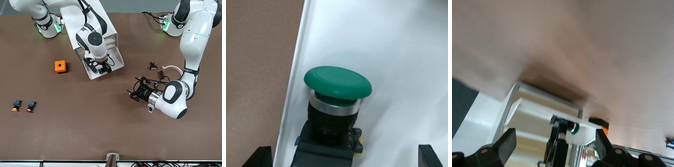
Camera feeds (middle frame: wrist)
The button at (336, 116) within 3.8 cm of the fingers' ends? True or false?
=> true
